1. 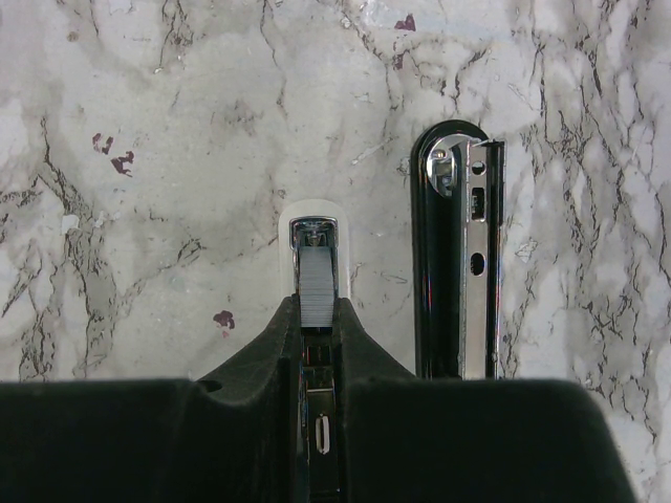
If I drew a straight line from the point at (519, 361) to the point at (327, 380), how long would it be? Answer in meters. Roughly 0.099 m.
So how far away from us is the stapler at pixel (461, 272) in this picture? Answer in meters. Roughly 0.162 m.
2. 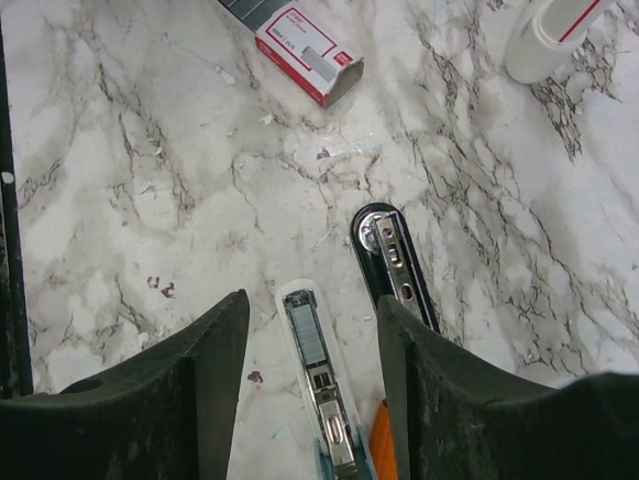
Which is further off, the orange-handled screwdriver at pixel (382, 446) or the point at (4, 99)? The point at (4, 99).
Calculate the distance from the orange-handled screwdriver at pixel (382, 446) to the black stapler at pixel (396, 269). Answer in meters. Roughly 0.102 m.
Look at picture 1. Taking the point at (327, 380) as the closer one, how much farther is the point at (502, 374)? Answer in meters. Roughly 0.041 m.
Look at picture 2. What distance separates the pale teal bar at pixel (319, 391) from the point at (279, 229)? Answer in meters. Roughly 0.106 m.
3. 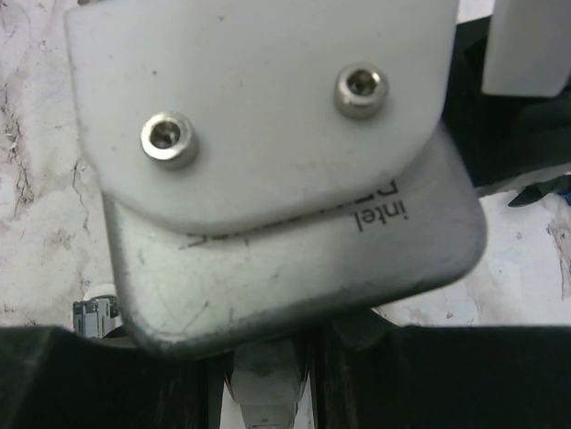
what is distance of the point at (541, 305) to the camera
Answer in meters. Roughly 0.230 m.
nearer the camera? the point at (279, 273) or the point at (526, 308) The point at (279, 273).
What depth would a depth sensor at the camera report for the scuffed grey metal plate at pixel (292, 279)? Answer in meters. Roughly 0.039 m.
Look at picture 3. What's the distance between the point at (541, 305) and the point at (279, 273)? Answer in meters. Roughly 0.259 m.
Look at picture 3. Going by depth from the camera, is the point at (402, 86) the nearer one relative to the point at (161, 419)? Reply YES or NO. YES.
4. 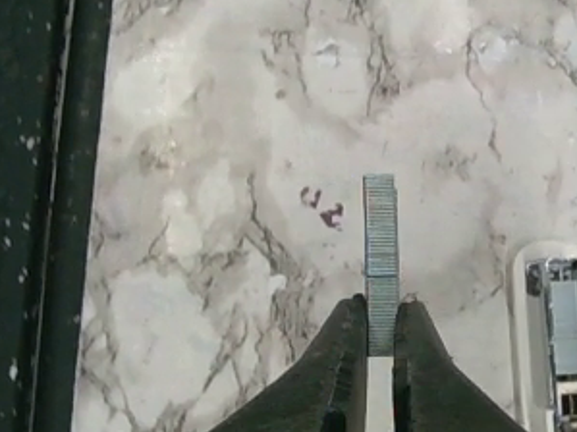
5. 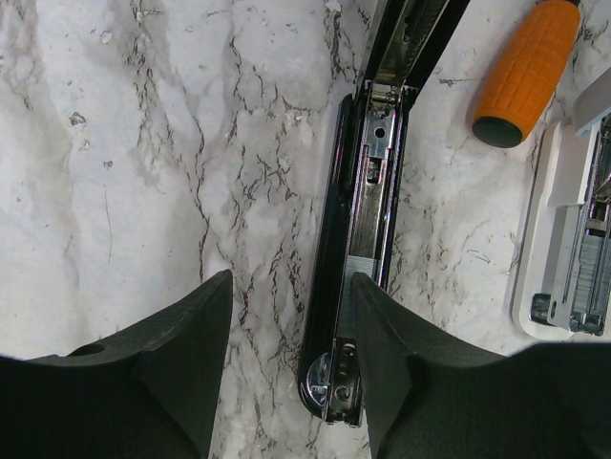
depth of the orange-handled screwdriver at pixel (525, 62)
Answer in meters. Roughly 0.156 m.
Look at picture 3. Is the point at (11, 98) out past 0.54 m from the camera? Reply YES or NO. NO.
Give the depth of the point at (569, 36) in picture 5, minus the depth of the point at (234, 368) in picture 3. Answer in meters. 0.055 m.
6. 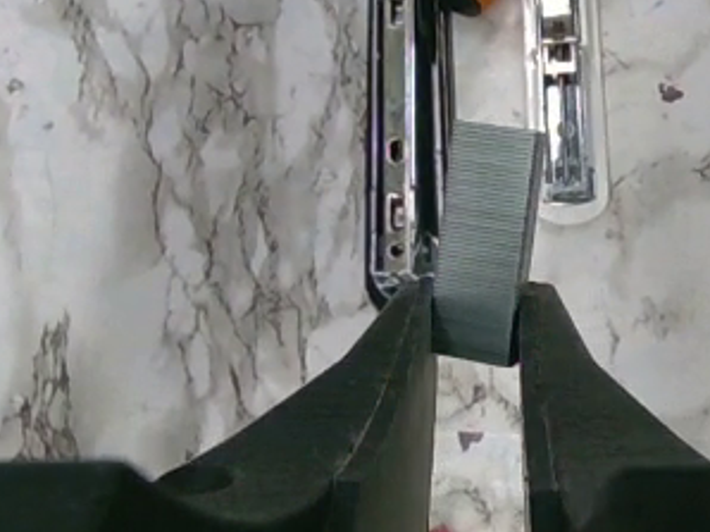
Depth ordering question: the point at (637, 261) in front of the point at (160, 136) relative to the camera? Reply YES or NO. YES.
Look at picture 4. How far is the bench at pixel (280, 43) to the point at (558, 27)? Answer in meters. Roughly 0.117 m.
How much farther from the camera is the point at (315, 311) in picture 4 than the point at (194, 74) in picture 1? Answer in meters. 0.121 m.
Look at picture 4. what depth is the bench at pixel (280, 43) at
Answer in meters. Roughly 0.317 m.
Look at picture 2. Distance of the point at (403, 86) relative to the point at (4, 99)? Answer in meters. Roughly 0.279 m.
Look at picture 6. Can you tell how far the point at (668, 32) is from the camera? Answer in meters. Roughly 0.349 m.
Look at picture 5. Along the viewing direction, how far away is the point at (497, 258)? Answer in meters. Roughly 0.183 m.
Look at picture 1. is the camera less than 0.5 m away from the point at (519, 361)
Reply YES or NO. YES.
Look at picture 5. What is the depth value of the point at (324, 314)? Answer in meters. Roughly 0.163 m.
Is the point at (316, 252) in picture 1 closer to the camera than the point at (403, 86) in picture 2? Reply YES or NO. YES.
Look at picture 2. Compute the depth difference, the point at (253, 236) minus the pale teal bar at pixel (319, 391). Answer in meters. Roughly 0.045 m.
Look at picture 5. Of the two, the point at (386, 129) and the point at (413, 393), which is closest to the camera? The point at (413, 393).
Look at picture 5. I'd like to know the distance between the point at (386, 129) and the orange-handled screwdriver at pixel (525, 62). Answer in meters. Roughly 0.067 m.
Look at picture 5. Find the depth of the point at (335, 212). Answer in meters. Roughly 0.159 m.
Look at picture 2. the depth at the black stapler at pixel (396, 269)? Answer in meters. Roughly 0.254 m.
